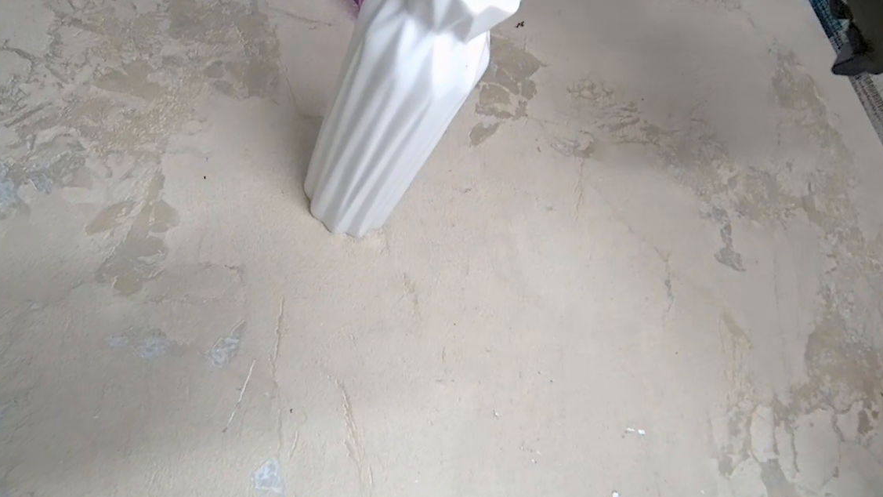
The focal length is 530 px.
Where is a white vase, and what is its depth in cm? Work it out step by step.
Location: (417, 54)
Edges: (348, 52), (456, 112)
Size in pixels = sqrt((456 - 348)^2 + (112 - 52)^2) = 124 px
Actual size ≈ 5.3 cm
Distance from the camera = focal length * actual size / size in pixels = 530 * 5.3 / 124 = 22.7 cm
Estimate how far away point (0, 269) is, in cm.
27.5
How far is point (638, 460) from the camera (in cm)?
36.2
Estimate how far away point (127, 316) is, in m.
0.286
